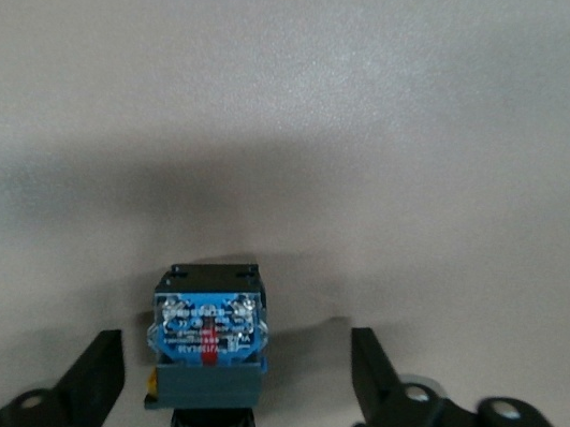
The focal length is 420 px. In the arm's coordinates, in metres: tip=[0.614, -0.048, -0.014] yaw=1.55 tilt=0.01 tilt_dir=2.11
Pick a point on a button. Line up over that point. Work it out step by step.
Button: pixel (208, 341)
Going straight down, the gripper lands at: (237, 338)
Offset right in the picture ≈ -0.006 m
Offset up in the picture ≈ 0.016 m
Picture right, in the arm's axes = (cos(yaw), sin(yaw)) = (cos(1.55), sin(1.55)) = (0.021, 1.000)
Picture up, in the arm's axes = (-sin(yaw), cos(yaw)) = (-1.000, 0.021)
Move = offset right × picture right + offset up × picture up = -0.006 × (0.021, 1.000) + 0.016 × (-1.000, 0.021) = (-0.016, -0.006) m
New position = tip + move = (0.614, -0.048) + (-0.016, -0.006) = (0.598, -0.054) m
Distance to move = √((-0.016)² + (-0.006)²) = 0.017 m
Lined up before moving (within 0.02 m)? 0.017 < 0.02, so yes
